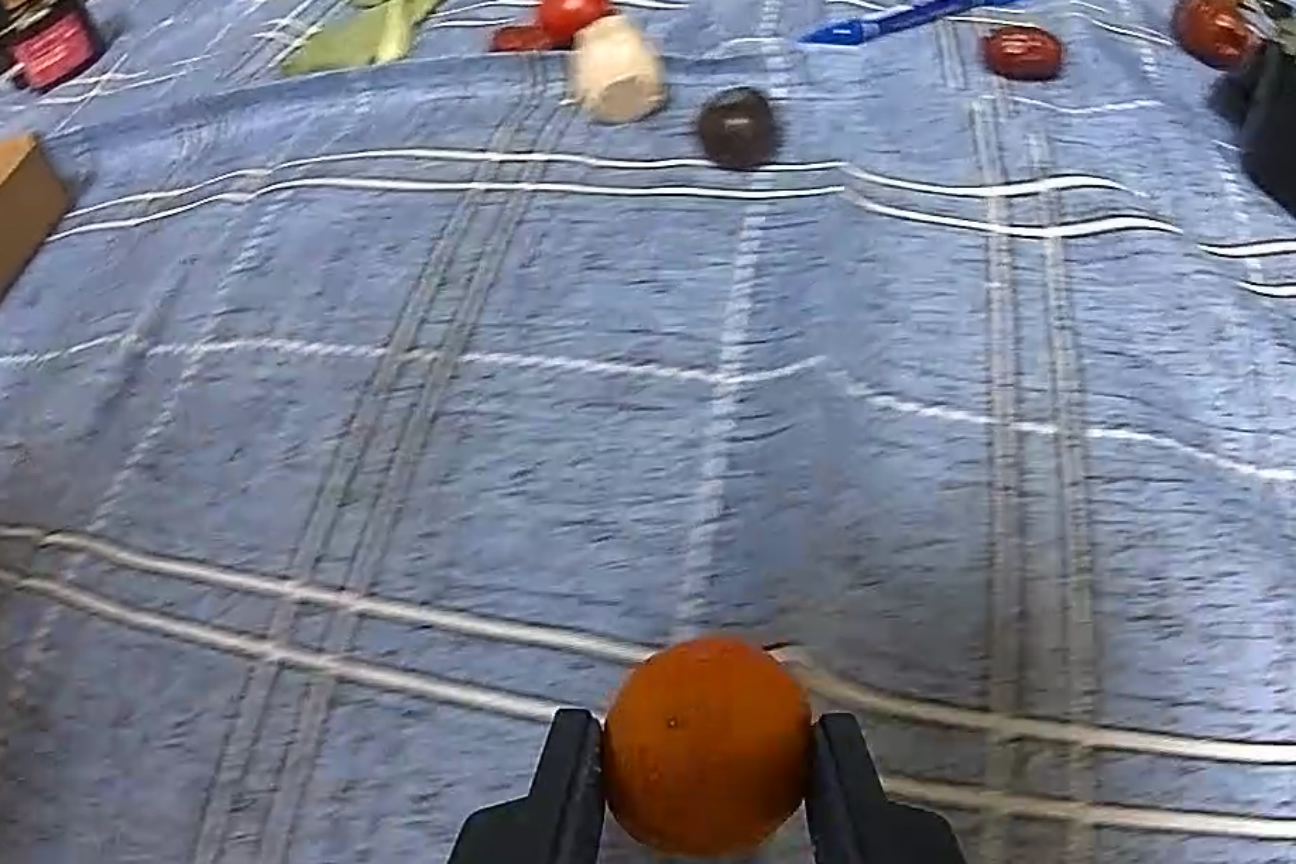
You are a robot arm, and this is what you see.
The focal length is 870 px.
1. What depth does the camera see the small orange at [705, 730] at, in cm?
The z-distance from the camera to the small orange at [705, 730] is 10.7 cm.
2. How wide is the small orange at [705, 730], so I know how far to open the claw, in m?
The small orange at [705, 730] measures 0.027 m across.
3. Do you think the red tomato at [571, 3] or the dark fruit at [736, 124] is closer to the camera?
Between the red tomato at [571, 3] and the dark fruit at [736, 124], the lens is nearest to the dark fruit.
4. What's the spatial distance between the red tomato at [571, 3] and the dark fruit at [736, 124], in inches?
The direct distance between the red tomato at [571, 3] and the dark fruit at [736, 124] works out to 4.4 in.
